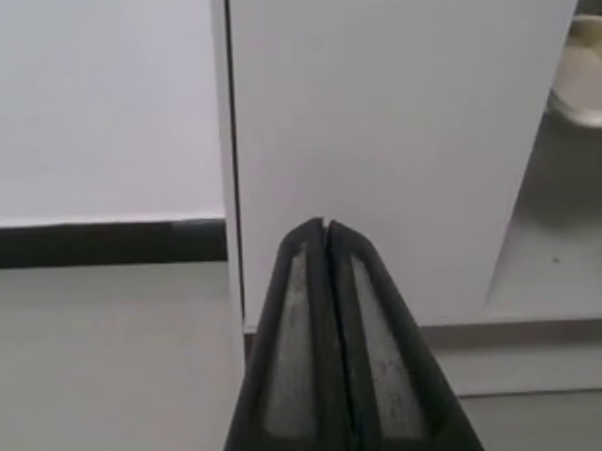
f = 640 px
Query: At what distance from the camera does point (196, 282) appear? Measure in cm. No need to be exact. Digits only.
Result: 70
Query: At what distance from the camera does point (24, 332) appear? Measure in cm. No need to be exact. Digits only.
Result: 64
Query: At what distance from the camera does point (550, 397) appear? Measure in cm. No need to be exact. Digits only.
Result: 62
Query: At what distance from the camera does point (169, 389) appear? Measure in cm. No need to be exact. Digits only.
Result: 60
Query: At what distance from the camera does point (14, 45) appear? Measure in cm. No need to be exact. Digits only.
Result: 58
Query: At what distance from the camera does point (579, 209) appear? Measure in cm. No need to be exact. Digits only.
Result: 63
